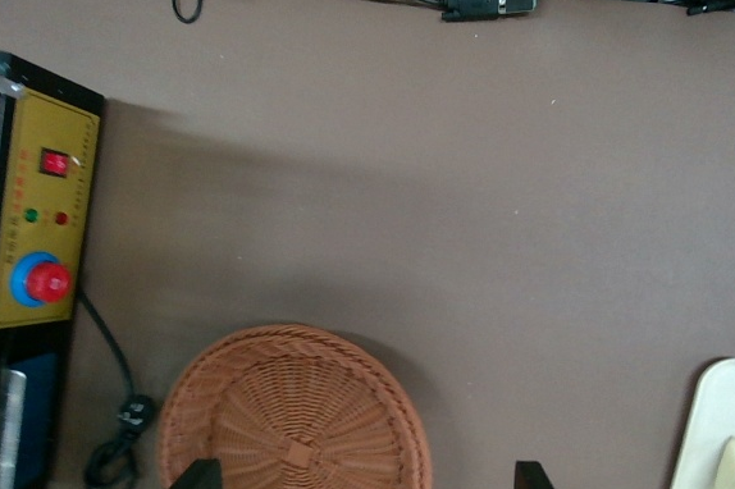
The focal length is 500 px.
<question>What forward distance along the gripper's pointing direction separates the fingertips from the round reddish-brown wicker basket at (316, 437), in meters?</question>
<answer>approximately 0.354 meters</answer>
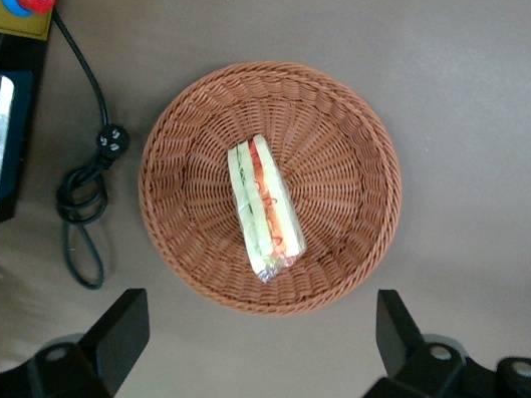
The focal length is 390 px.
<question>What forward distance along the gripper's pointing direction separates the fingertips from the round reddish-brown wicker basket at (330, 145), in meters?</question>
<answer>approximately 0.301 meters</answer>
